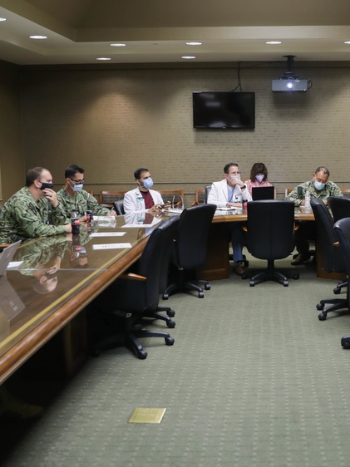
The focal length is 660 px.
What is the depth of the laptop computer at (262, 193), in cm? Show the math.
Edge pixels: (250, 194), (275, 192)
True size ≈ 26.3 cm
Size in pixels = √((275 - 250)² + (194 - 192)²) = 25 px
Distance = focal length × true size / size in pixels = 660 × 26.3 / 25 = 694.3 cm
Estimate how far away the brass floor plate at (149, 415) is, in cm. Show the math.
Edge pixels: (130, 415), (164, 415)
True size ≈ 17.8 cm
Size in pixels = 164 - 130 = 34 px
Distance = focal length × true size / size in pixels = 660 × 17.8 / 34 = 345.5 cm
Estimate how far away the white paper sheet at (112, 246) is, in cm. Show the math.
Edge pixels: (92, 247), (131, 245)
True size ≈ 28.4 cm
Size in pixels = √((131 - 92)² + (247 - 245)²) = 39 px
Distance = focal length × true size / size in pixels = 660 × 28.4 / 39 = 480.6 cm
